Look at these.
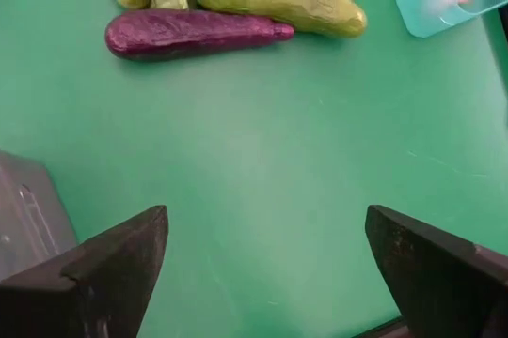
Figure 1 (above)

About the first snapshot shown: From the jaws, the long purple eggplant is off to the left as seen in the photo.
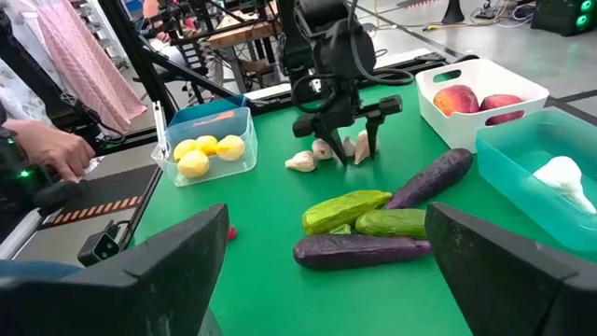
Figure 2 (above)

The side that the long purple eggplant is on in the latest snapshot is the right.
